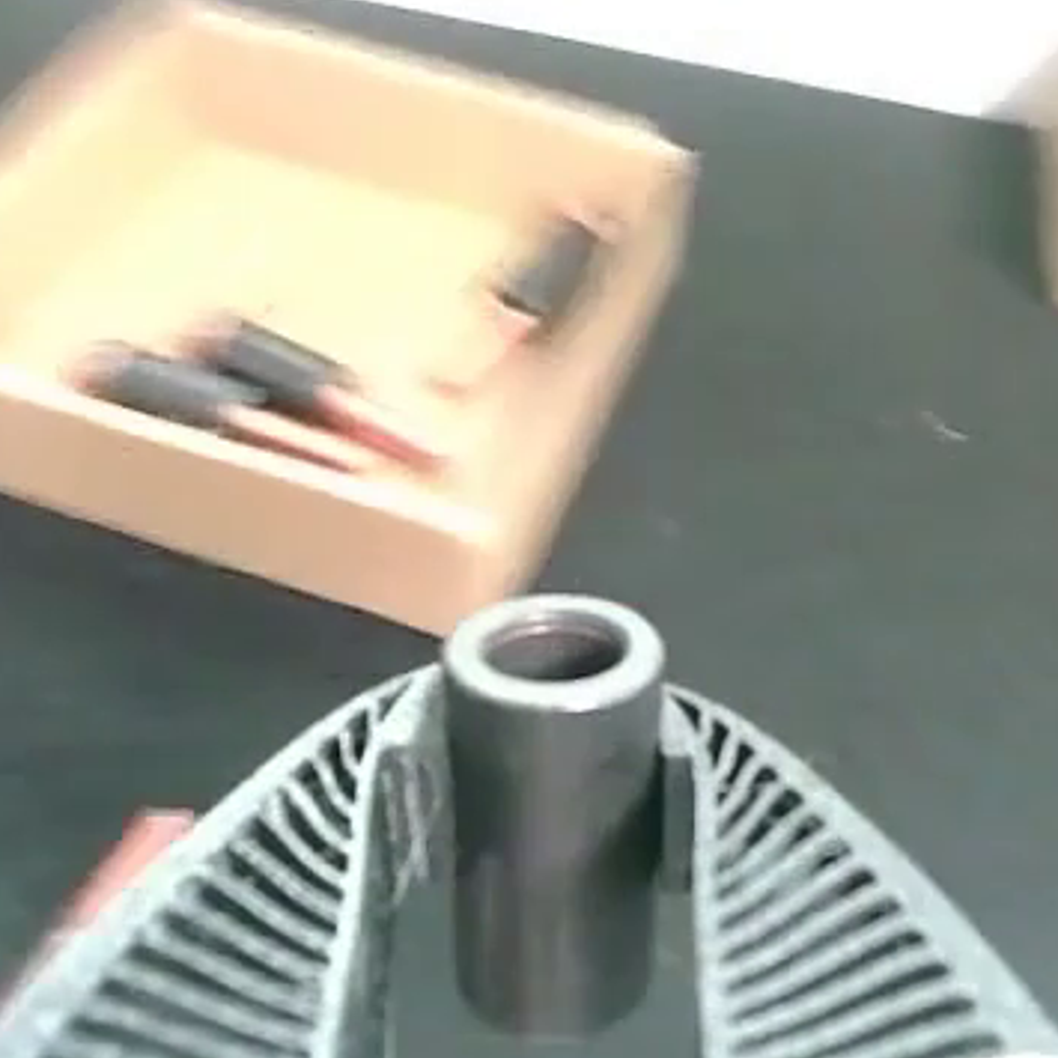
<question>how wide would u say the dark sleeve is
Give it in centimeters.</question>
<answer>about 1.9 cm</answer>
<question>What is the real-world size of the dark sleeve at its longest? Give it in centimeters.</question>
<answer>about 4.1 cm</answer>
